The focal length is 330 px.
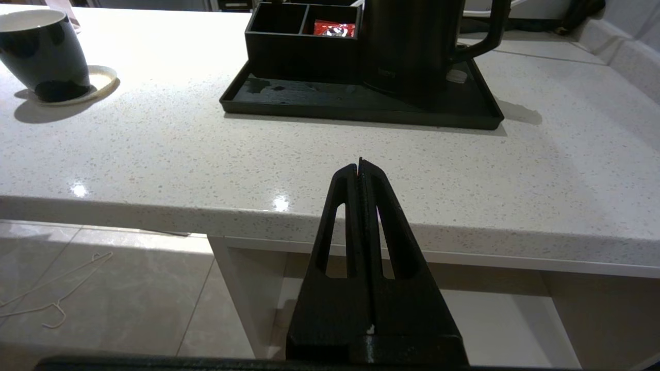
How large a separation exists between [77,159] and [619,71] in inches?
30.49

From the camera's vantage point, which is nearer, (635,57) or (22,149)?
(22,149)

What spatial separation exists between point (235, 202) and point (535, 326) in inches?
24.88

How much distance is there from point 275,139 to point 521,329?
0.595m

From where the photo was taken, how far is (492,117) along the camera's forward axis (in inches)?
15.22

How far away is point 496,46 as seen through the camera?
40.3 cm

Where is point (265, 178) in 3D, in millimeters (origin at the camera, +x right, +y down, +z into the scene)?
(-66, -9, 328)

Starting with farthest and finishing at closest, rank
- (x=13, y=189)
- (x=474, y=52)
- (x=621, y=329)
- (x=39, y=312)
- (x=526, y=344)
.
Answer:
1. (x=39, y=312)
2. (x=526, y=344)
3. (x=621, y=329)
4. (x=474, y=52)
5. (x=13, y=189)

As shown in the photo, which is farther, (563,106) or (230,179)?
(563,106)

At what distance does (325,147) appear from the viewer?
36.7 cm

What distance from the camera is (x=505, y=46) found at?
0.601 metres

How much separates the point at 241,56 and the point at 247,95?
11.7 centimetres

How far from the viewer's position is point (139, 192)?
12.16 inches

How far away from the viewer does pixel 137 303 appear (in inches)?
45.33

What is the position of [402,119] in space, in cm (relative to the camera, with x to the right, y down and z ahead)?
(8.4, -8.1, 40.1)

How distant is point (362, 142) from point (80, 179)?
0.941ft

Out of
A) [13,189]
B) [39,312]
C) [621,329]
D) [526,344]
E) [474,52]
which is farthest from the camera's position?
[39,312]

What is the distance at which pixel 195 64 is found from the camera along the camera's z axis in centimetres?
49.3

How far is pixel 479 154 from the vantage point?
365mm

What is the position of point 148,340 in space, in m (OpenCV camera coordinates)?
(-0.598, 0.499, 1.070)

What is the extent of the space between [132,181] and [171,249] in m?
1.112

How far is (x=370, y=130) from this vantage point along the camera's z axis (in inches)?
15.46
